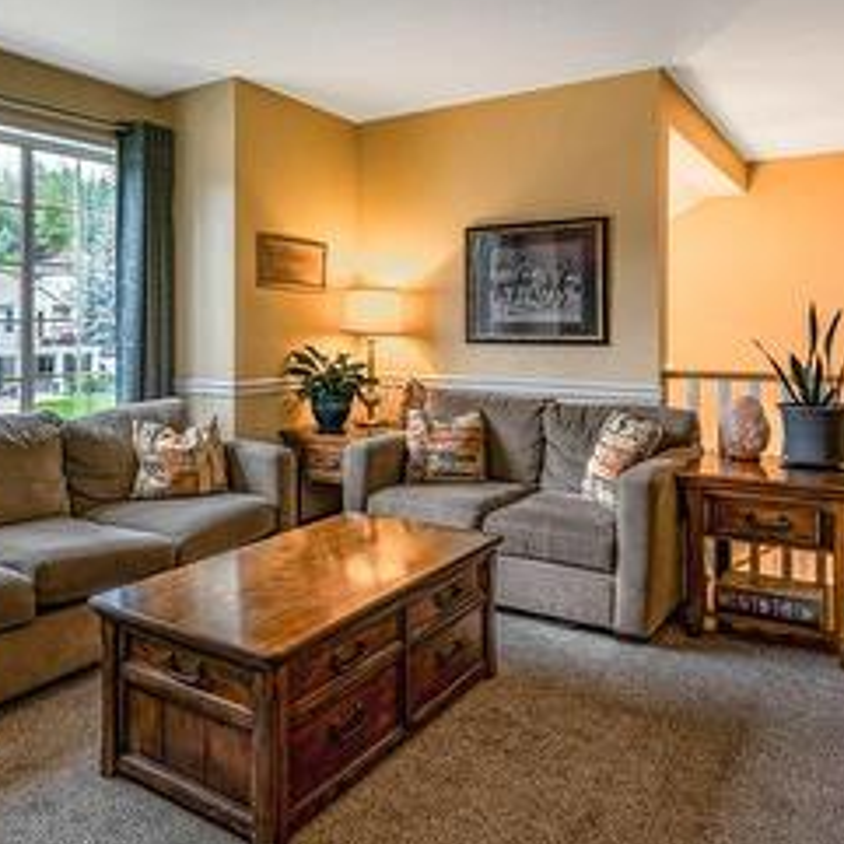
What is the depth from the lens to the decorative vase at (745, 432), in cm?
336.6
